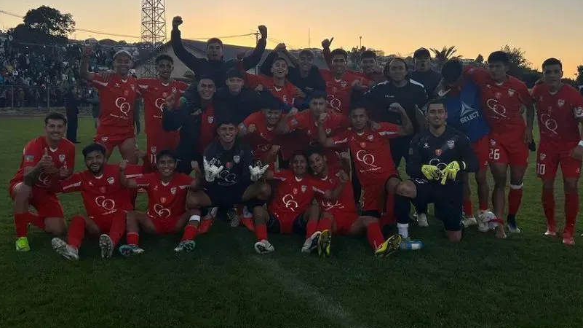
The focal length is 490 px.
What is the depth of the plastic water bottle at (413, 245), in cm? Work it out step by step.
Endpoints: (400, 244), (423, 245)
True size ~ 24.3 cm
Size in pixels = sqrt((423 - 400)**2 + (245 - 244)**2) = 23 px
Distance from the camera = focal length * true size / size in pixels = 490 * 24.3 / 23 = 517.7 cm
